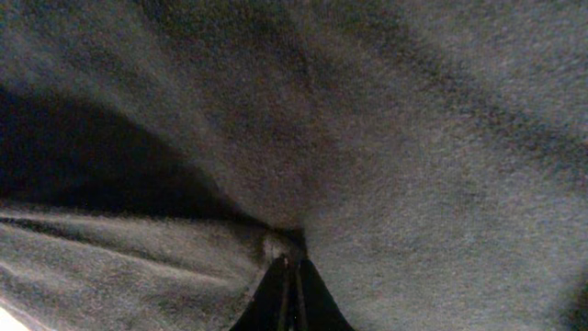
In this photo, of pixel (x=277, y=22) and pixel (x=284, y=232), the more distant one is pixel (x=284, y=232).
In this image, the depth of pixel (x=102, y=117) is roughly 10 cm.
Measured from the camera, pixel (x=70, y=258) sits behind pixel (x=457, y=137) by 4 cm.
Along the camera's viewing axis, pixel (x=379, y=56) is 8 cm out.
